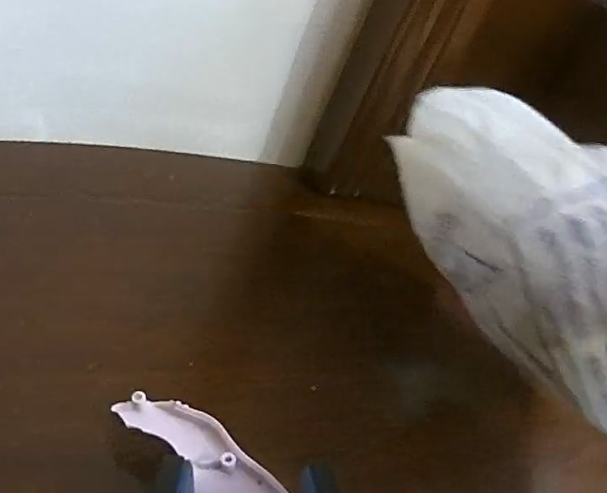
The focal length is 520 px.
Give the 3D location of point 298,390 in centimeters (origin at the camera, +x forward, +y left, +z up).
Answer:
(19.1, 0.1, -5.5)

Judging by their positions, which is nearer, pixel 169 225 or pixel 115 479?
pixel 115 479

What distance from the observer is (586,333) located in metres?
0.153

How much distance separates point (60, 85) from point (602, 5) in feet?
1.281

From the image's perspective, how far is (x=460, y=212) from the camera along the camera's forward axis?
179 mm

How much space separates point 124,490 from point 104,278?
9.6 cm

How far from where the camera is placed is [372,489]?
16.4 centimetres

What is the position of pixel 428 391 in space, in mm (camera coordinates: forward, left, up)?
(219, -57, -63)

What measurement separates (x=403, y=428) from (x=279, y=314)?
0.240 feet

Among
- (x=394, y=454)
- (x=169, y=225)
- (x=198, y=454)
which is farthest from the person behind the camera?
(x=169, y=225)

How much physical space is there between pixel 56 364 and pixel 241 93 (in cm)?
21.5

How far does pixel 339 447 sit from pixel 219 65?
229mm

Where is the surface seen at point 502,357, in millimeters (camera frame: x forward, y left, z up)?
(267, -112, -58)

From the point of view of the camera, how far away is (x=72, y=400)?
14.7cm

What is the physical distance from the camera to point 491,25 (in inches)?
12.00

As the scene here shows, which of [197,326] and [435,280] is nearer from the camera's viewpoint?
[197,326]

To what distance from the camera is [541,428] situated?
230 mm

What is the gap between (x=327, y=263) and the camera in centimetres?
27.3

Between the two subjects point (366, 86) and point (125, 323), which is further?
point (366, 86)

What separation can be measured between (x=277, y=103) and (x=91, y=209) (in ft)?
0.487

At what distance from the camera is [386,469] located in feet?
0.571

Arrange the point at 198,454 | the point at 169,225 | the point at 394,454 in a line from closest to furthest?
the point at 198,454 → the point at 394,454 → the point at 169,225

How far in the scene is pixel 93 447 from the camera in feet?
0.449
